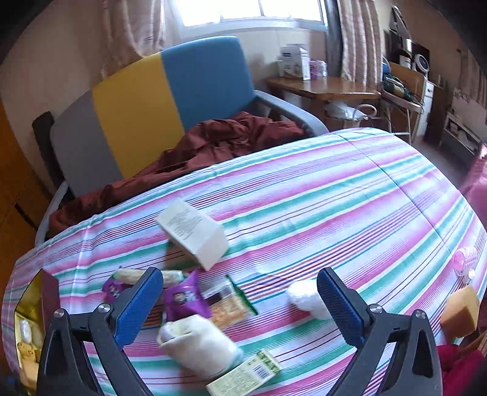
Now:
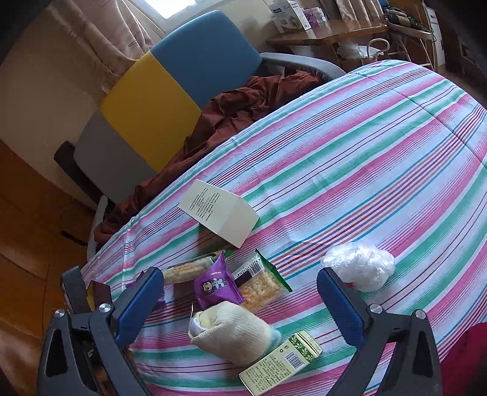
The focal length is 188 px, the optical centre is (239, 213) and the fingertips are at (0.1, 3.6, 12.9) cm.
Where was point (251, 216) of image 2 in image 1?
[224, 244]
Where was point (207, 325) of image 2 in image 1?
[178, 333]
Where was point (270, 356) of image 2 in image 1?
[238, 369]
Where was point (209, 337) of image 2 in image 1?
[179, 344]
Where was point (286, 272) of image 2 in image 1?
[251, 298]
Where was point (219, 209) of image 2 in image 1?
[199, 231]
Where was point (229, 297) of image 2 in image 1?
[199, 311]
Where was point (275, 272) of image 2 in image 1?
[243, 296]
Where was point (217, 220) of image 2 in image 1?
[196, 241]
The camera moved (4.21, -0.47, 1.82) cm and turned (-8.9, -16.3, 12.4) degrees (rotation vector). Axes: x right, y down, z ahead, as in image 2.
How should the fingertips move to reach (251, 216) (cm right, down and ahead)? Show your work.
In image 1: (224, 244)
Lens distortion: small
Corrected for the turn = (224, 244) rotated by (8.9, 16.3, -12.4) degrees = (282, 212)
Shift in x = 282 - 251 = 31 px
Pixels from centre = 282 - 239 = 43 px
Depth = (focal length × move right - pixels from centre × move ahead) / shift = (188 × 4.21 - 43 × 1.82) / 31 = (791.48 - 78.26) / 31 = 713.22 / 31 = 23.0 cm
Right of the camera = (x - centre x) × depth / focal length = (251 - 239) × 23.0 / 188 = 1.5 cm
Down from the camera = (y - centre y) × depth / focal length = (216 - 213) × 23.0 / 188 = 0.4 cm
Offset = (right, down, depth) - fingertips = (1.5, 0.4, 23.0) - (0.1, 3.6, 12.9) = (1.4, -3.2, 10.1) cm
Would the fingertips close on that exact spot? no
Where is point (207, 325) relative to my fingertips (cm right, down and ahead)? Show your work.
In image 1: (178, 333)
Lens distortion: large, but it has little effect on this depth
Corrected for the turn = (178, 333) rotated by (8.9, 16.3, -12.4) degrees = (257, 296)
Shift in x = 257 - 207 = 50 px
Pixels from centre = 257 - 239 = 18 px
Depth = (focal length × move right - pixels from centre × move ahead) / shift = (188 × 4.21 - 18 × 1.82) / 50 = (791.48 - 32.76) / 50 = 758.72 / 50 = 15.2 cm
Right of the camera ≈ -3.0 cm
Down from the camera ≈ 10.5 cm
Offset = (right, down, depth) - fingertips = (-3.0, 10.5, 15.2) - (0.1, 3.6, 12.9) = (-3.1, 6.9, 2.3) cm
Would the fingertips close on that exact spot? no
